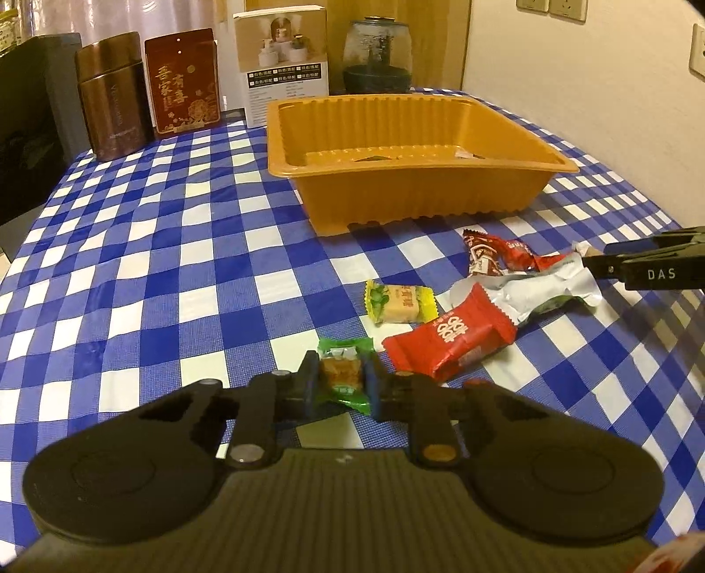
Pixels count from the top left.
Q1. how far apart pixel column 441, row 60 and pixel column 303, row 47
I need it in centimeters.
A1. Pixel column 441, row 60 and pixel column 303, row 47 sit about 40.5 cm from each other.

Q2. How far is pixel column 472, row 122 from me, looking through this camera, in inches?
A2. Pixel column 472, row 122 is at a depth of 14.5 in.

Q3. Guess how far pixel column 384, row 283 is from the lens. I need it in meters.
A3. From where the picture was taken, pixel column 384, row 283 is about 0.222 m away.

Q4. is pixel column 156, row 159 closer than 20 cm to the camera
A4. Nope.

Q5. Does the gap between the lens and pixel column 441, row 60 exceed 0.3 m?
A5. Yep.

